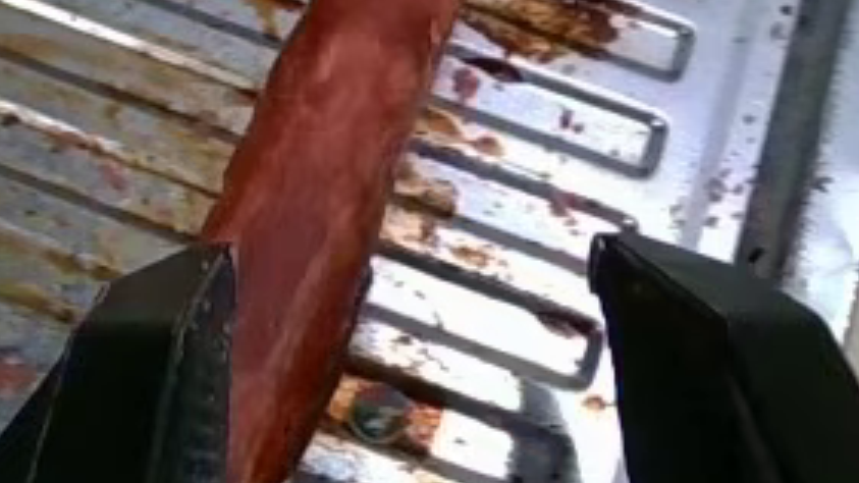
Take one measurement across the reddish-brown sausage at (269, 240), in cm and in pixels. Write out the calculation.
Real size ≈ 1.8 cm
Opposite edges: (209, 220), (366, 272)
Apparent size = √((366 - 209)² + (272 - 220)²) = 165 px
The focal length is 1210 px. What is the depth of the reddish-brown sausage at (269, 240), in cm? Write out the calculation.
Depth = focal length × real size / apparent size = 1210 × 1.8 / 165 = 13.2 cm
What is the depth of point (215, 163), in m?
0.15
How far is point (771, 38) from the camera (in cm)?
16.1
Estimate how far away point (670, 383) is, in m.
0.08
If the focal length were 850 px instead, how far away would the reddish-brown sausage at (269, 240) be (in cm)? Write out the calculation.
Depth = focal length × real size / apparent size = 850 × 1.8 / 165 = 9.3 cm
